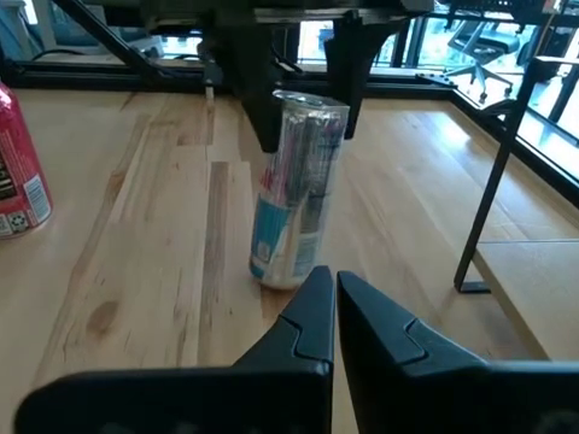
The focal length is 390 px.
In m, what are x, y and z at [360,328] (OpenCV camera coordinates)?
(0.014, 0.022, 0.075)

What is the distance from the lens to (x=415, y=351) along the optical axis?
61mm

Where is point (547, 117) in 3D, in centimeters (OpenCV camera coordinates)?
(206.5, -79.8, 303.2)

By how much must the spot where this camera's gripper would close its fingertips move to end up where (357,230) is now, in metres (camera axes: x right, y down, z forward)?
(0.050, -0.006, 0.264)

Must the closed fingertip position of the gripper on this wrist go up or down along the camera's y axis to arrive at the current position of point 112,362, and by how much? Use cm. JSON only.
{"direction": "down", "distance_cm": 7.3}

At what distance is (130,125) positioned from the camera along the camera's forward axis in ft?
1.71

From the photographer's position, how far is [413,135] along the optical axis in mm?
559

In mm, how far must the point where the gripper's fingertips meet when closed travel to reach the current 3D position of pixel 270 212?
172

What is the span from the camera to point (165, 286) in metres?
0.30

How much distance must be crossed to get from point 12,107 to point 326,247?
263 millimetres

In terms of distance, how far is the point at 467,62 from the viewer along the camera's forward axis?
341.2 cm

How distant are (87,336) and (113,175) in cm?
20.7

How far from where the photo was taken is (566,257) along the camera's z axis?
0.942 feet

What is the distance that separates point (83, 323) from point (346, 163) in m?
0.33

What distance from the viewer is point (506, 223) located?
39.8cm

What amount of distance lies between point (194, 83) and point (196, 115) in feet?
0.30

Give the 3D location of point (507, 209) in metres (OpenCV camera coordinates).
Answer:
(0.240, -0.009, 0.419)

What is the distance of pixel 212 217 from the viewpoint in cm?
37.6

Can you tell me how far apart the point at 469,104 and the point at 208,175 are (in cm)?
46.4

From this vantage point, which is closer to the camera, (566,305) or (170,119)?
(566,305)

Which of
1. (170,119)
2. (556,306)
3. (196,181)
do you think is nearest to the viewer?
(556,306)

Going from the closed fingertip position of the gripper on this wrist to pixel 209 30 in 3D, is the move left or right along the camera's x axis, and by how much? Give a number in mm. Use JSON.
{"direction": "left", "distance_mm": 59}

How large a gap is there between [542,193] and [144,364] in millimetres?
456

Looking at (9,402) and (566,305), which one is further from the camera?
(566,305)

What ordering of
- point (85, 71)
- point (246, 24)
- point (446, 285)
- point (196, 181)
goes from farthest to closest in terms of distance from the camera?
point (85, 71) → point (196, 181) → point (446, 285) → point (246, 24)

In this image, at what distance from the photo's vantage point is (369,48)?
25.1 centimetres

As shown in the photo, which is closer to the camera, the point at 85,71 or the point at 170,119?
the point at 170,119
